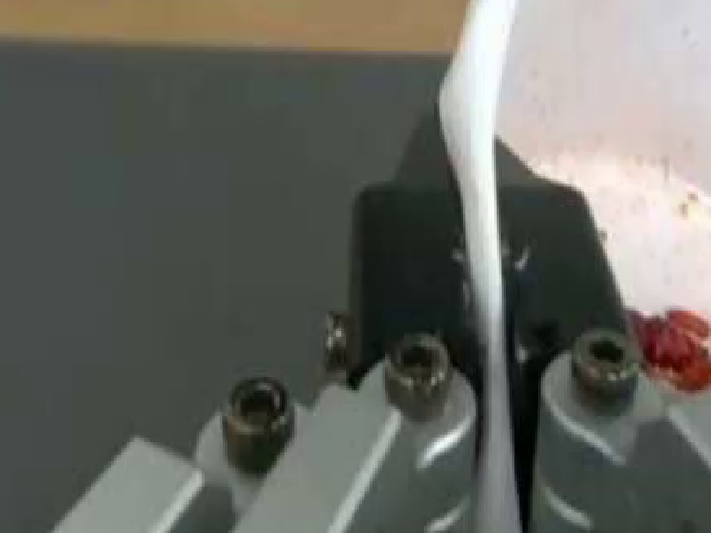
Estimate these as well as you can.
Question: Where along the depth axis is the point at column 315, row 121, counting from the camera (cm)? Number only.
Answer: 46.7

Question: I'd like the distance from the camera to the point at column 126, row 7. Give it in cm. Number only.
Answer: 47.0

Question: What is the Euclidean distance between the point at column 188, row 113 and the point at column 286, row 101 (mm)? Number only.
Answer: 61

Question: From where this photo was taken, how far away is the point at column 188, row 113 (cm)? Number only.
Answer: 43.5

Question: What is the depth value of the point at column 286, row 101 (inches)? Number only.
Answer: 18.4

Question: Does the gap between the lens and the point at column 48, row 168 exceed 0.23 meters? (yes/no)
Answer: yes

